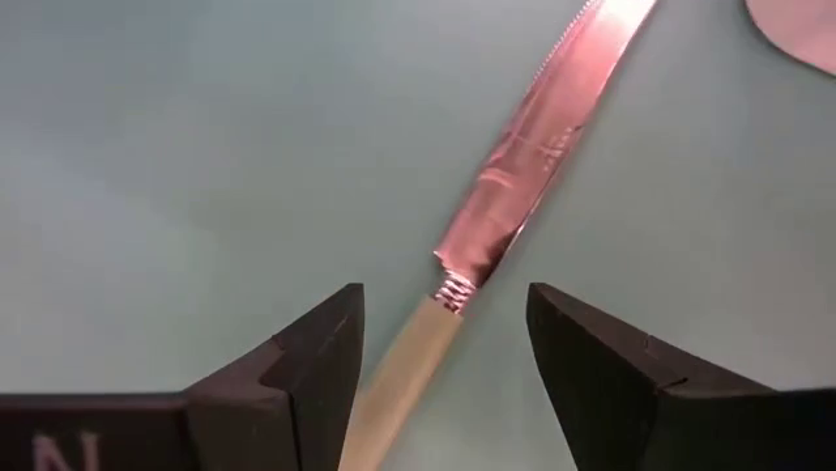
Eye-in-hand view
**I want to touch the yellow-handled knife at pixel 524,170. How should I move, in my own frame?**
To get to the yellow-handled knife at pixel 524,170: 2.1 centimetres right, 3.0 centimetres up and 2.4 centimetres forward.

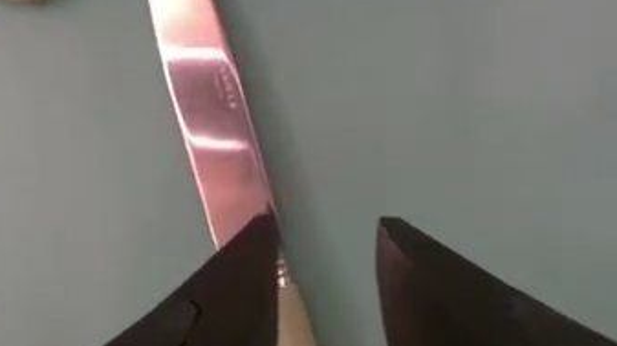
**I want to touch the knife at pixel 205,94. How should I move, in my own frame?**
To get to the knife at pixel 205,94: 2.8 centimetres left, 1.4 centimetres up and 4.8 centimetres forward.

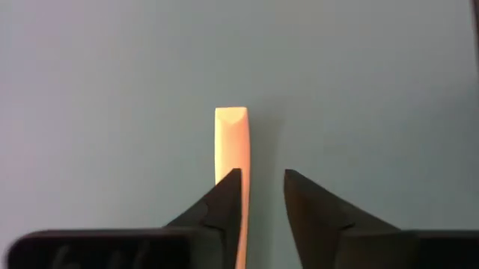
**I want to touch the pale yellow knife handle at pixel 231,142. How should I move, in my own frame?**
To get to the pale yellow knife handle at pixel 231,142: 1.6 centimetres left, 0.8 centimetres up and 2.5 centimetres forward.

